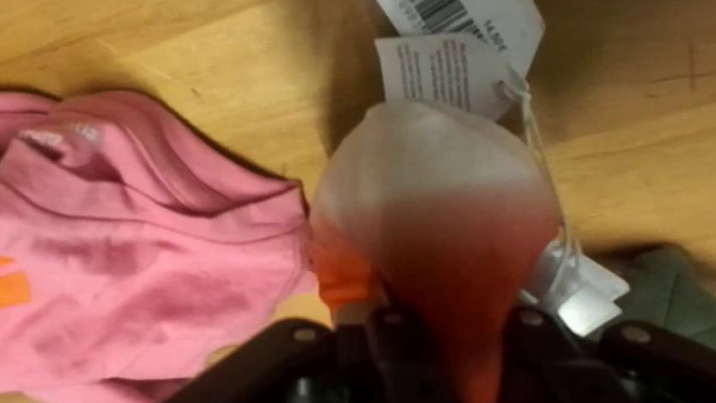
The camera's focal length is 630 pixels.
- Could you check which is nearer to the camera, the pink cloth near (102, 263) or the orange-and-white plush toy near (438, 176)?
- That's the orange-and-white plush toy.
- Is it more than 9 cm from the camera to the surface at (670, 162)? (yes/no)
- Yes.
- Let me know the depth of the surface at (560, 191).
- Roughly 21.9 cm.
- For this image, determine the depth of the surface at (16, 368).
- 22.0 cm.
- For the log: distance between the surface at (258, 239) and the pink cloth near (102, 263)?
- Roughly 5.1 cm in a straight line.
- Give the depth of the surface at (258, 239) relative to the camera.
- Maybe 21.5 cm.
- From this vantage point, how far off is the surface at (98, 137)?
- 17.7 cm from the camera.
